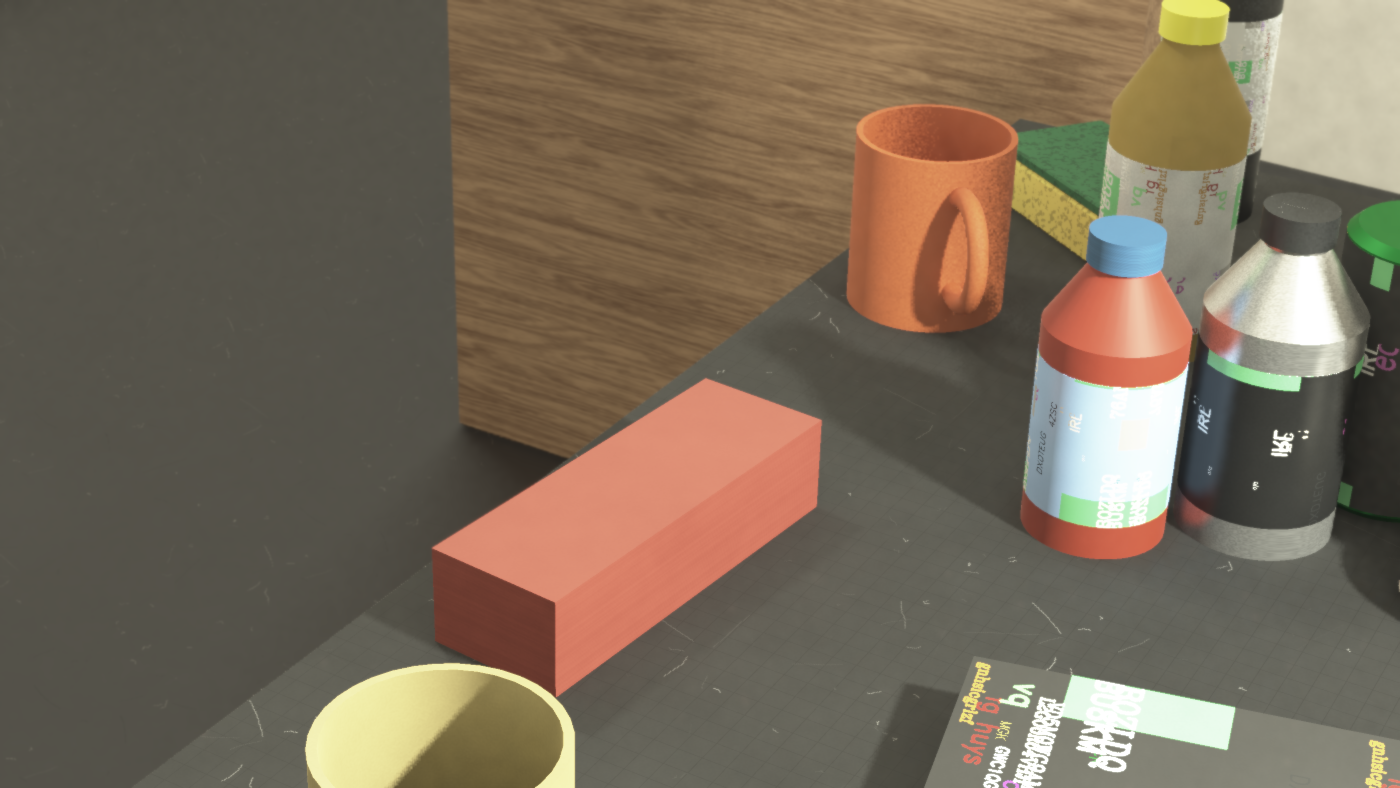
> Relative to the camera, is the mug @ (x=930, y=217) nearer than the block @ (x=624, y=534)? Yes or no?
No
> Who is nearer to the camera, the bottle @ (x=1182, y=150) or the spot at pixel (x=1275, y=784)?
The spot at pixel (x=1275, y=784)
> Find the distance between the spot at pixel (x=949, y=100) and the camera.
83.6 in
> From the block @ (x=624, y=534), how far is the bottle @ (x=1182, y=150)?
13.5 in
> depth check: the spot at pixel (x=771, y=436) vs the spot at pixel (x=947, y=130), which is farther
The spot at pixel (x=947, y=130)
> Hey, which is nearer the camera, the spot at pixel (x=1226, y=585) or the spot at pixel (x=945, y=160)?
The spot at pixel (x=1226, y=585)
